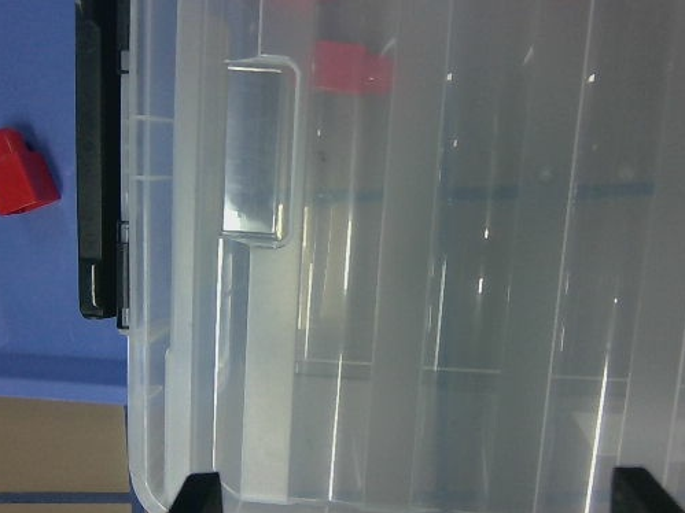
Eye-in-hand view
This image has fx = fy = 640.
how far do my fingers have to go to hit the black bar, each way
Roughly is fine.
Left 0.14 m; up 0.09 m; forward 0.16 m
